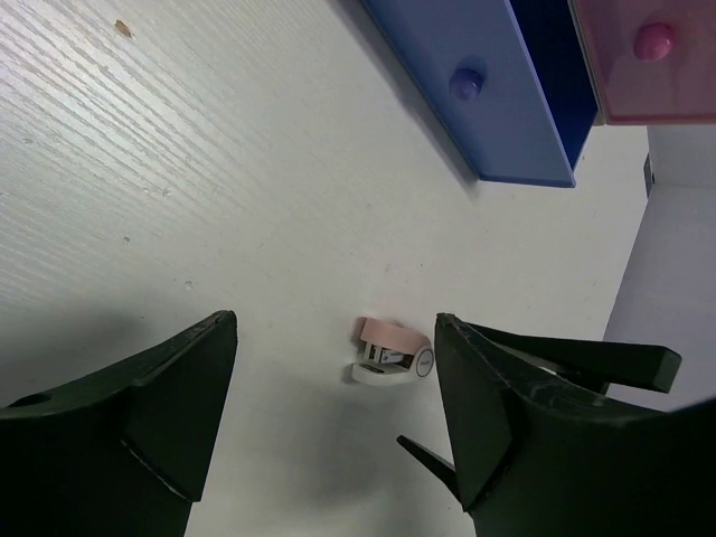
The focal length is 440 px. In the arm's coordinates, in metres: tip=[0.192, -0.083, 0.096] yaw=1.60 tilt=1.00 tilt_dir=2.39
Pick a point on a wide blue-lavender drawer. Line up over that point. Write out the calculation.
Wide blue-lavender drawer: at (498, 67)
Where the gripper would land: (202, 277)
Offset right in the image ≈ 0.151 m
Offset up in the image ≈ 0.105 m
Image right, in the arm's axes = (cos(yaw), sin(yaw)) = (cos(1.60), sin(1.60)) = (-0.029, 1.000)
Image up, in the arm's axes = (-sin(yaw), cos(yaw)) = (-1.000, -0.029)
Move = offset right · image right + offset up · image up = 0.151 · (-0.029, 1.000) + 0.105 · (-1.000, -0.029) = (-0.109, 0.148) m
New position = tip + move = (0.192, -0.083) + (-0.109, 0.148) = (0.083, 0.065) m
Length of the move = √((-0.109)² + 0.148²) = 0.184 m
Lined up already (within 0.02 m)? 0.184 ≥ 0.02, so no
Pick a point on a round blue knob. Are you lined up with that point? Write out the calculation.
Round blue knob: at (465, 83)
Where the gripper would land: (202, 277)
Offset right in the image ≈ 0.149 m
Offset up in the image ≈ 0.098 m
Image right, in the arm's axes = (cos(yaw), sin(yaw)) = (cos(1.60), sin(1.60)) = (-0.029, 1.000)
Image up, in the arm's axes = (-sin(yaw), cos(yaw)) = (-1.000, -0.029)
Move = offset right · image right + offset up · image up = 0.149 · (-0.029, 1.000) + 0.098 · (-1.000, -0.029) = (-0.102, 0.146) m
New position = tip + move = (0.192, -0.083) + (-0.102, 0.146) = (0.090, 0.063) m
Length of the move = √((-0.102)² + 0.146²) = 0.178 m
Lined up (within 0.02 m)? 0.178 ≥ 0.02, so no
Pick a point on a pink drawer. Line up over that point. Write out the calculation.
Pink drawer: at (650, 49)
Where the gripper would land: (202, 277)
Offset right in the image ≈ 0.211 m
Offset up in the image ≈ 0.115 m
Image right, in the arm's axes = (cos(yaw), sin(yaw)) = (cos(1.60), sin(1.60)) = (-0.029, 1.000)
Image up, in the arm's axes = (-sin(yaw), cos(yaw)) = (-1.000, -0.029)
Move = offset right · image right + offset up · image up = 0.211 · (-0.029, 1.000) + 0.115 · (-1.000, -0.029) = (-0.121, 0.208) m
New position = tip + move = (0.192, -0.083) + (-0.121, 0.208) = (0.071, 0.125) m
Length of the move = √((-0.121)² + 0.208²) = 0.241 m
Lined up already (within 0.02 m)? 0.241 ≥ 0.02, so no
